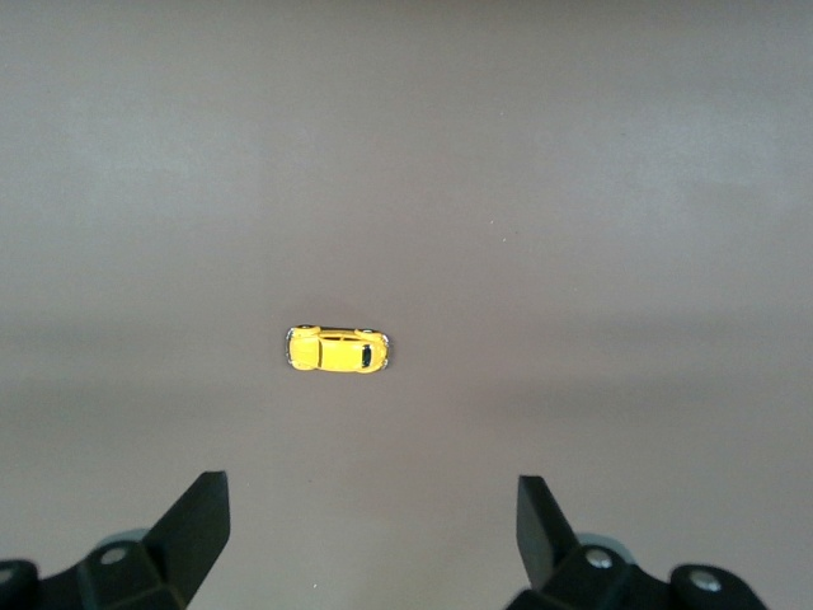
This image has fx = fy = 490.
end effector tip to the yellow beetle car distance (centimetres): 37.3
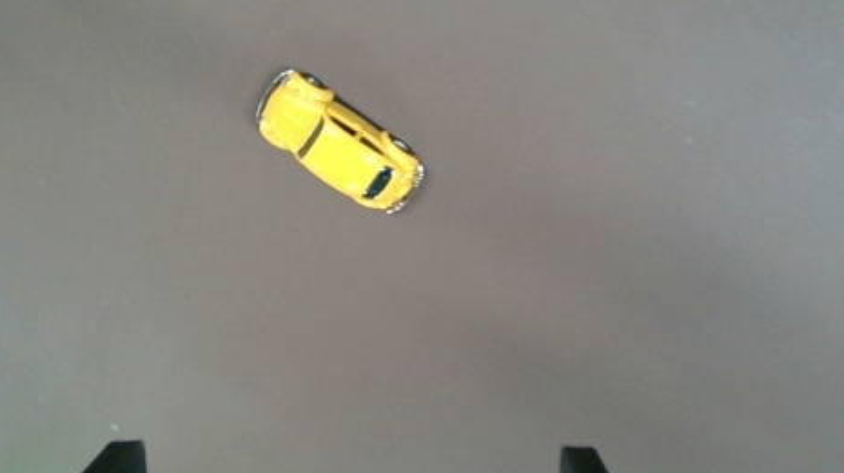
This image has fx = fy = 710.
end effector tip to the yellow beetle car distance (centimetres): 27.9
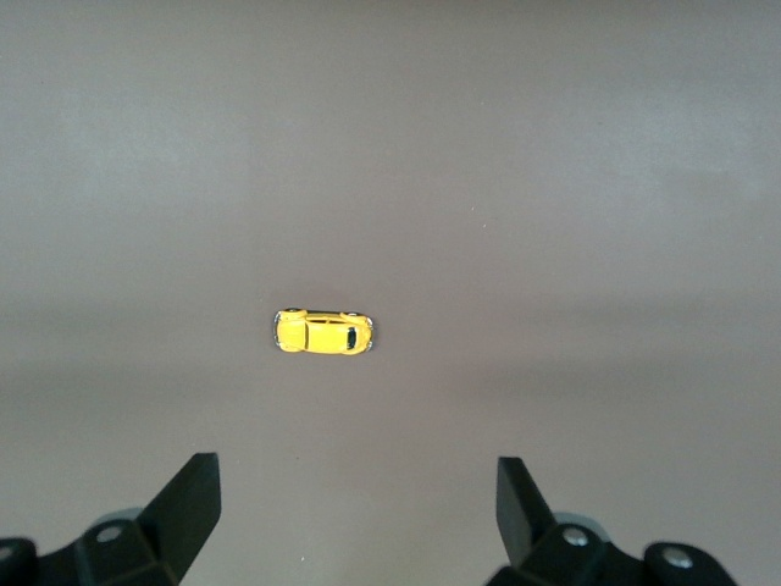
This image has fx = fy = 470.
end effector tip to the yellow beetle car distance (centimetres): 36.1
